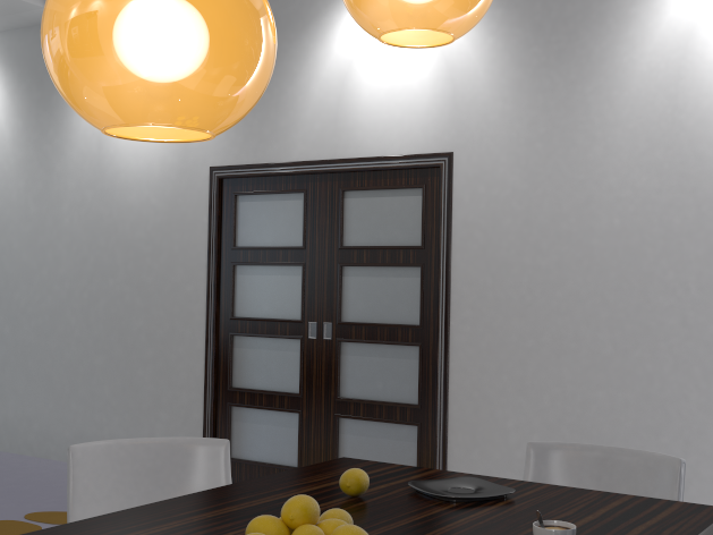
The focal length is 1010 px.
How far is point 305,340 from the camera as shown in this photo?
6117mm

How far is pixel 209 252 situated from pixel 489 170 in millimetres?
2012

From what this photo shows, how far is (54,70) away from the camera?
1463mm

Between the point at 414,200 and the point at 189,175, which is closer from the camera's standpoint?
the point at 414,200

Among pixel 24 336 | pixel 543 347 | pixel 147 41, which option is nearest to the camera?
pixel 147 41

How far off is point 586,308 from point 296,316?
6.08 feet

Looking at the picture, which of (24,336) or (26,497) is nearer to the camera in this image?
(26,497)

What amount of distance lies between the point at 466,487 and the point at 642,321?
270 cm

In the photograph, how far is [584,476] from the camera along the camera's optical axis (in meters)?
3.25

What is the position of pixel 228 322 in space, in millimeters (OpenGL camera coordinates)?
(-823, -353, -6442)

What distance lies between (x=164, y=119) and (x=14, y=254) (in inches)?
256

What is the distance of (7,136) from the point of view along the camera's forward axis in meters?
7.62

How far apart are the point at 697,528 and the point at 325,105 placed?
167 inches

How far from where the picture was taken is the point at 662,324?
4.96 m

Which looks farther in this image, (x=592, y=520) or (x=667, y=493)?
(x=667, y=493)

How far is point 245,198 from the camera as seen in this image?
6.42 metres

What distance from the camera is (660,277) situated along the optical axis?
4.97 metres

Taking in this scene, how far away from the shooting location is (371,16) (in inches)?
85.8

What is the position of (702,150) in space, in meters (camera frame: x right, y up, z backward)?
(1.67, 0.57, -4.88)

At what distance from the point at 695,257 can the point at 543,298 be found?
80cm

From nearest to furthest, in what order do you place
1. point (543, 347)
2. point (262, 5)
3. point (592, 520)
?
point (262, 5), point (592, 520), point (543, 347)

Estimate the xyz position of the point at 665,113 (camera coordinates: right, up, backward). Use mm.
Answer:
(1527, 759, -4982)

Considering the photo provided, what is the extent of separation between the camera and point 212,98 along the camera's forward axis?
1.45 m
